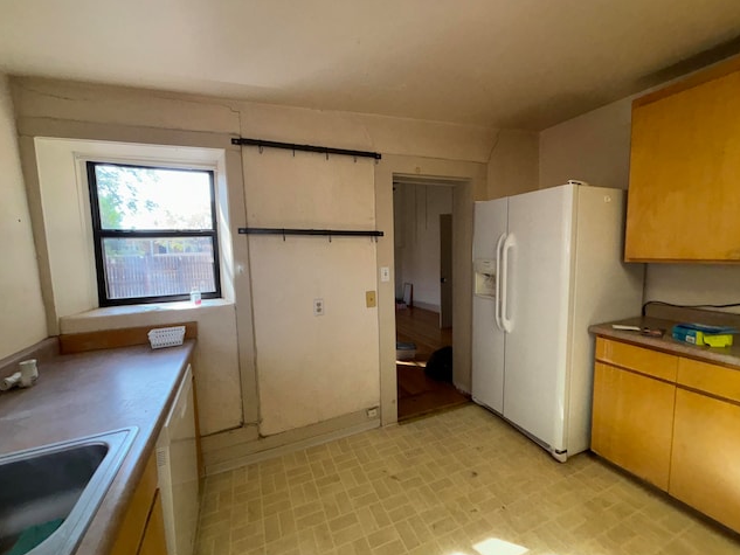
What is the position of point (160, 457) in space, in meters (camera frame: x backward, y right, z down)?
(-1.09, -0.76, 0.66)

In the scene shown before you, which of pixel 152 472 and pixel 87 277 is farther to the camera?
pixel 87 277

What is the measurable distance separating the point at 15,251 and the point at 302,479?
2079 mm

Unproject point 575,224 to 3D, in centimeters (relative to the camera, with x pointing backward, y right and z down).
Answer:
(-193, 131, -33)

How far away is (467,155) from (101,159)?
109 inches

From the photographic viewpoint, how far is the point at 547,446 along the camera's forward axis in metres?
2.15

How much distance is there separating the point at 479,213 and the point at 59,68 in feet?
9.34

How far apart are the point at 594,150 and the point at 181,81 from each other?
309 centimetres

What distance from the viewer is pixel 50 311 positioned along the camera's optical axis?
1.75 m

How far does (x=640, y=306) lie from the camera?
224cm

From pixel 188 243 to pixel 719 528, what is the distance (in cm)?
361

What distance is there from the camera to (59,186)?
1.89 meters

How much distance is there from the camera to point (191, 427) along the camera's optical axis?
1648 mm

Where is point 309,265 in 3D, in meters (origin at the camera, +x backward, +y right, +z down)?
(-2.25, -0.45, -0.09)

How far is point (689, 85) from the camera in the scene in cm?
165

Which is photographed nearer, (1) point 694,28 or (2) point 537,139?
(1) point 694,28

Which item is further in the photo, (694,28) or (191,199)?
(191,199)

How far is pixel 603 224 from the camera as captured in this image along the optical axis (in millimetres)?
2020

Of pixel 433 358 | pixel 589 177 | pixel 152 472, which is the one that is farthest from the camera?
pixel 433 358

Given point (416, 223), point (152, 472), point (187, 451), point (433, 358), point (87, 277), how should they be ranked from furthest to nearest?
point (416, 223) → point (433, 358) → point (87, 277) → point (187, 451) → point (152, 472)

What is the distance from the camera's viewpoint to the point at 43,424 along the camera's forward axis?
1027mm

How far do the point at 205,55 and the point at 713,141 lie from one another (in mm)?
2677

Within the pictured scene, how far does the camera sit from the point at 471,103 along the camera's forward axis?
87.6 inches
